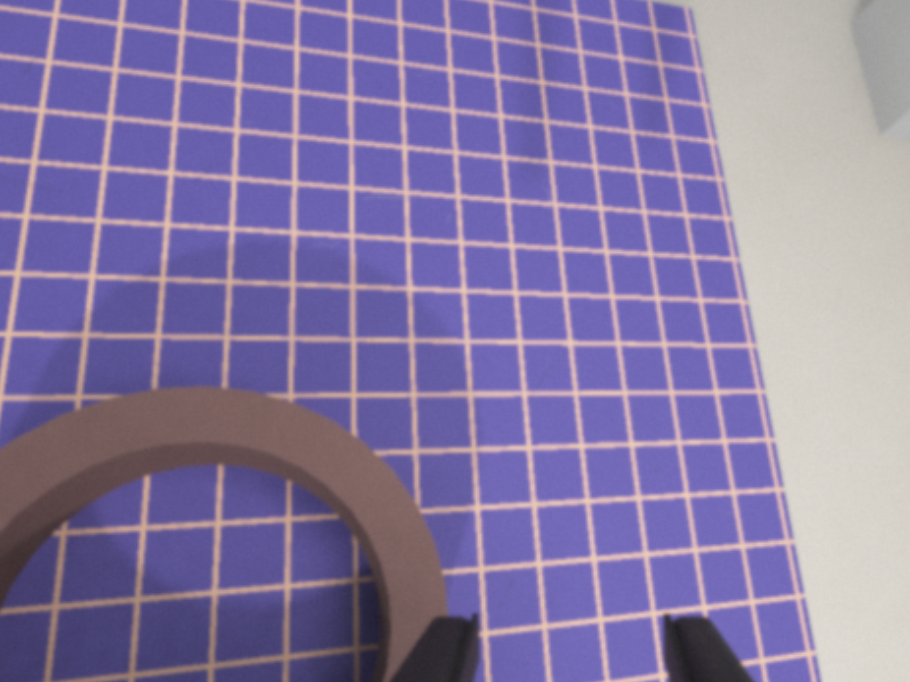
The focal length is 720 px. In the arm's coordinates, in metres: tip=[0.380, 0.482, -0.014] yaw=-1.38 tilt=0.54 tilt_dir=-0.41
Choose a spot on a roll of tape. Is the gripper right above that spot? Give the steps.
Roll of tape: pixel (93, 466)
Spot straight below the gripper: (473, 628)
Offset right in the image ≈ -0.081 m
Offset up in the image ≈ 0.030 m
Image right, in the arm's axes = (cos(yaw), sin(yaw)) = (cos(-1.38), sin(-1.38)) = (0.190, -0.982)
Image up, in the arm's axes = (-sin(yaw), cos(yaw)) = (0.982, 0.190)
Move = offset right × image right + offset up × image up = -0.081 × (0.190, -0.982) + 0.030 × (0.982, 0.190) = (0.014, 0.085) m
New position = tip + move = (0.380, 0.482) + (0.014, 0.085) = (0.394, 0.567) m
Length of the move = √(0.014² + 0.085²) = 0.086 m
Lined up (within 0.02 m)? 0.086 ≥ 0.02, so no
